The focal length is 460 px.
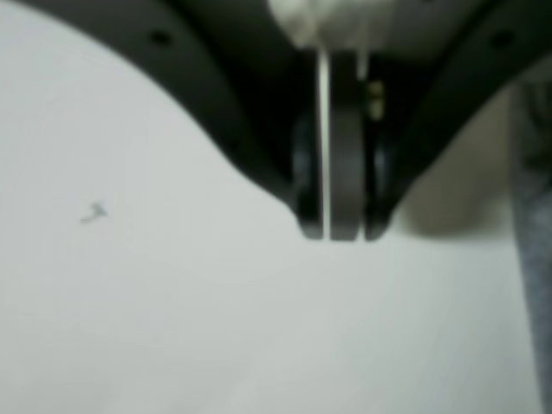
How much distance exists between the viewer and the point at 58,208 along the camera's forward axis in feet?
0.48

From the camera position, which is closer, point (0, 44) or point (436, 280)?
point (0, 44)

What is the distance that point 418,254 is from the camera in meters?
0.18

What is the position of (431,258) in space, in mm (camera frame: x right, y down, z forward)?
(61, 21, 179)

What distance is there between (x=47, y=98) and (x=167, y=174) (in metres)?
0.04

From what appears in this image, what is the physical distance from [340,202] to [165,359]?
0.10 m

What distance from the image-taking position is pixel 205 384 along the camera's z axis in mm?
166

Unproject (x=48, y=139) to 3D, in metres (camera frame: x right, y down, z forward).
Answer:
(-0.064, -0.020, 0.141)

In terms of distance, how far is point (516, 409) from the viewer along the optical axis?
0.20 meters

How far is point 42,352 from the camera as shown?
0.497 ft

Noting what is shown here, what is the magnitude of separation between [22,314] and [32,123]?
0.06m

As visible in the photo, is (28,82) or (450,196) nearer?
(28,82)

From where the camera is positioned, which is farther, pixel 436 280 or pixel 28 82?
pixel 436 280

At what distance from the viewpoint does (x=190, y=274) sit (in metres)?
0.16

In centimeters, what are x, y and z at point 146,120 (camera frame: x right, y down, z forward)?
(-3.9, -2.6, 14.6)

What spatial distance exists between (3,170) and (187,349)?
77 millimetres

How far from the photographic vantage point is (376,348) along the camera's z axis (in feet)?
0.59

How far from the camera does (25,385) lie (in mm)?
152

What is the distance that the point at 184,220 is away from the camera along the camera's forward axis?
0.505 feet

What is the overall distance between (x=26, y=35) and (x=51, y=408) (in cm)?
10.9

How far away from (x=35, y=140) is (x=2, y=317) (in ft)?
0.17
